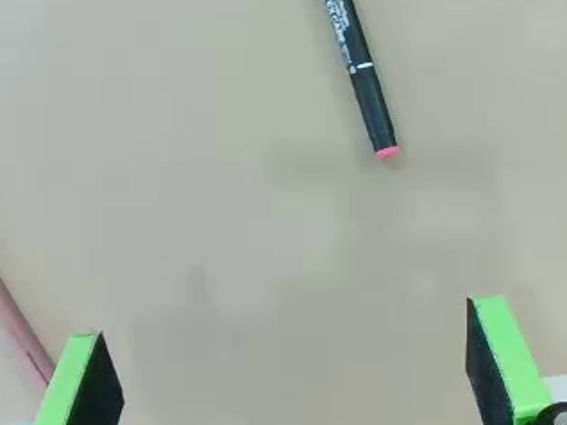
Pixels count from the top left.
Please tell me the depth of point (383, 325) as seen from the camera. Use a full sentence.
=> Point (383, 325) lies at roughly 24.7 cm from the camera.
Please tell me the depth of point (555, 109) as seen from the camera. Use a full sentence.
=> Point (555, 109) lies at roughly 23.7 cm from the camera.
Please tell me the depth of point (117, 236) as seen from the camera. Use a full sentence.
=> Point (117, 236) lies at roughly 26.3 cm from the camera.
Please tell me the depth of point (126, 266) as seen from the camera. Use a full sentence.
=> Point (126, 266) lies at roughly 26.3 cm from the camera.
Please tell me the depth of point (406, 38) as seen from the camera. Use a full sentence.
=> Point (406, 38) lies at roughly 24.6 cm from the camera.
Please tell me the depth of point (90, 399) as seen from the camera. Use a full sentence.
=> Point (90, 399) lies at roughly 13.0 cm from the camera.
